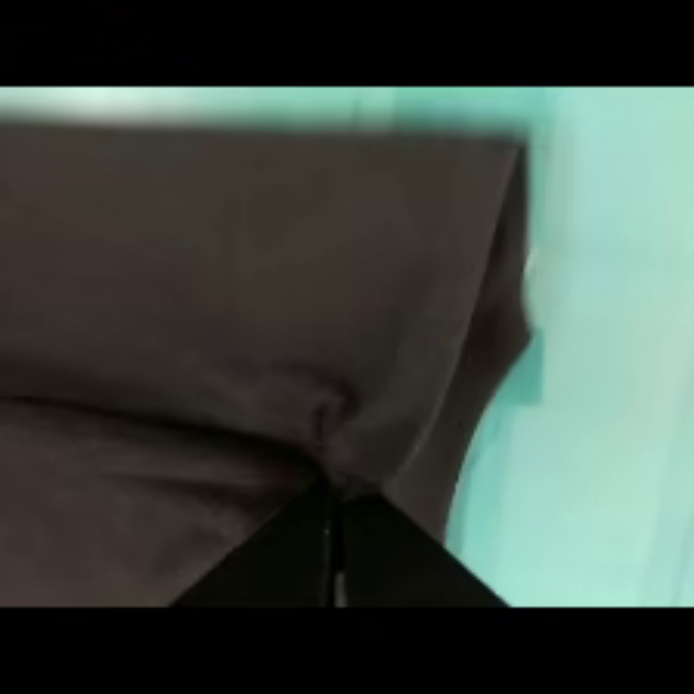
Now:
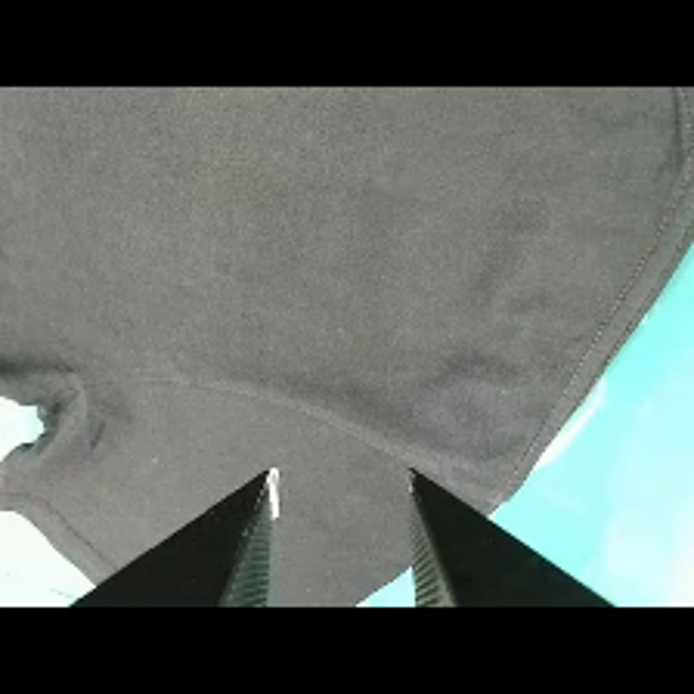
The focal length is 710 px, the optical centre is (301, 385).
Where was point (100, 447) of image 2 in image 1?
out of view
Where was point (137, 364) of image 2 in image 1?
out of view
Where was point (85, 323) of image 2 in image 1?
out of view
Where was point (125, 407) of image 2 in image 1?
out of view
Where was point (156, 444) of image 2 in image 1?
out of view
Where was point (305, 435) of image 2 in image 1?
out of view
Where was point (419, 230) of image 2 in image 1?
out of view
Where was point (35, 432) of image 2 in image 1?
out of view
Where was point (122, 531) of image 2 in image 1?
out of view
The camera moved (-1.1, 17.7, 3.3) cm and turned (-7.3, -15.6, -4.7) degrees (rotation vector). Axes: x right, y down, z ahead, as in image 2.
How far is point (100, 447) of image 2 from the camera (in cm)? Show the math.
In image 1: out of view, so can't triangulate
Depth ~ 37.8 cm
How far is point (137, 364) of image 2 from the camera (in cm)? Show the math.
In image 1: out of view, so can't triangulate
Depth ~ 35.0 cm
